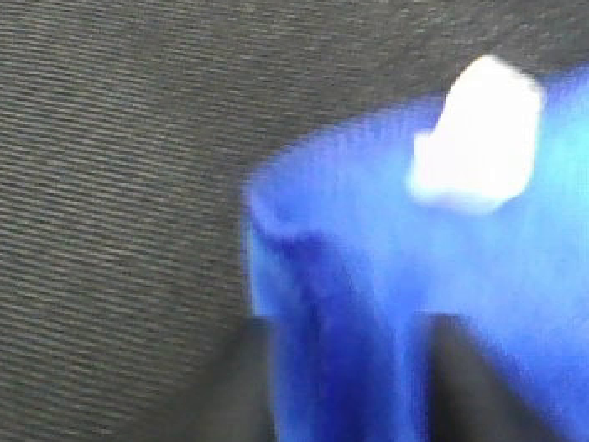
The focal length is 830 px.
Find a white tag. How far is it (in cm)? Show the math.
Pixel: (480, 136)
Edges: (435, 124), (535, 145)
Size in pixels = sqrt((535 - 435)^2 + (145 - 124)^2) = 102 px
Actual size: about 2.1 cm
Distance from the camera = focal length * actual size / size in pixels = 830 * 2.1 / 102 = 17.1 cm
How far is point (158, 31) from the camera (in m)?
0.228
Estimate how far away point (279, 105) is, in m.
0.209
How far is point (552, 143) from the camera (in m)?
0.172
